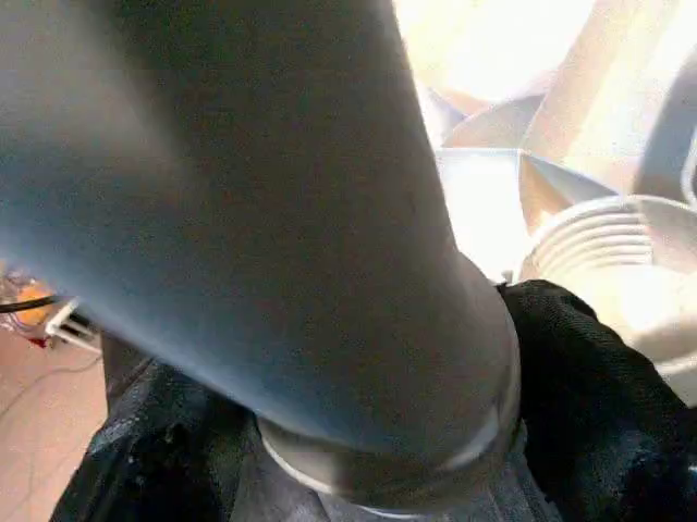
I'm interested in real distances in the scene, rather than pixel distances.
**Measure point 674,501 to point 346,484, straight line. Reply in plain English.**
Roughly 4.8 centimetres in a straight line.

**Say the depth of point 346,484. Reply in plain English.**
Estimated at 7.6 centimetres.

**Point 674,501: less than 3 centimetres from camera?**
no

